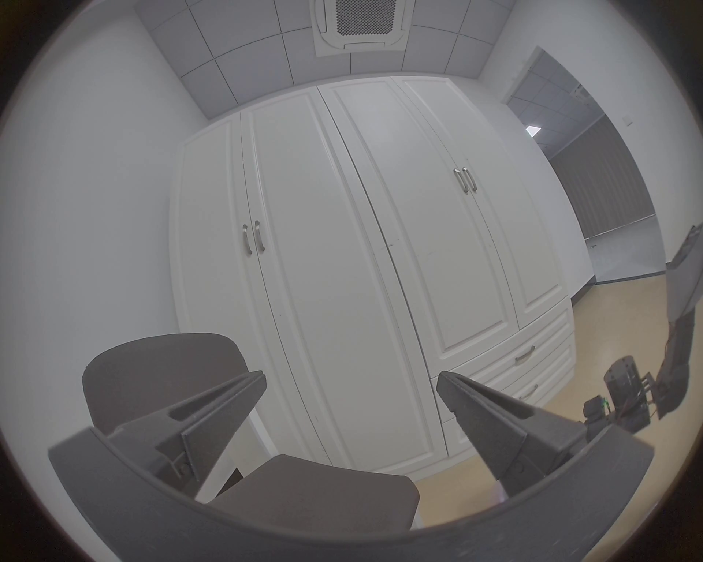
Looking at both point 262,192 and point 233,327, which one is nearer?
point 233,327

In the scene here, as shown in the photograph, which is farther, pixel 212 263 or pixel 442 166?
pixel 442 166

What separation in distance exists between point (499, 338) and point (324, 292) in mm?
621

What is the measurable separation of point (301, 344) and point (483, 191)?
86.3cm

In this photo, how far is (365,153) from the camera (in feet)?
2.008

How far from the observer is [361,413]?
51.9cm

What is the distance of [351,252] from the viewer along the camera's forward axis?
572 mm

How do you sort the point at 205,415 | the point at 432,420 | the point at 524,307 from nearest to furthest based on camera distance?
the point at 205,415, the point at 432,420, the point at 524,307

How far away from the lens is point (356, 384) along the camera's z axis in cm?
52.9

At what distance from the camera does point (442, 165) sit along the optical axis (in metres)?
0.612

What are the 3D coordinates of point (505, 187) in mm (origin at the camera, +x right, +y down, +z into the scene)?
(651, -401, 610)

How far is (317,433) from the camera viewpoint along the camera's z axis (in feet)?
1.671

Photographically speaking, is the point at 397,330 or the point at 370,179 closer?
the point at 397,330

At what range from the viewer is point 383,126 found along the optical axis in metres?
0.629

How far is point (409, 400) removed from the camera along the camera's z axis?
20.62 inches

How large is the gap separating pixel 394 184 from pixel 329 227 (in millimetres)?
273

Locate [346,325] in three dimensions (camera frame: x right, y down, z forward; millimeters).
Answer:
(-13, 126, 549)

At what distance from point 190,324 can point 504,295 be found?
3.698 feet

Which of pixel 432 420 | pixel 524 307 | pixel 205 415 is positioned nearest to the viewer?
pixel 205 415

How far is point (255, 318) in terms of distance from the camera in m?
0.548

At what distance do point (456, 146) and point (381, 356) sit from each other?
872 millimetres

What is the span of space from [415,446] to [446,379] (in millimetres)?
690

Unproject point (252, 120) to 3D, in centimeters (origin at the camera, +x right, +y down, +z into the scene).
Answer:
(-44.7, -73.7, 63.8)
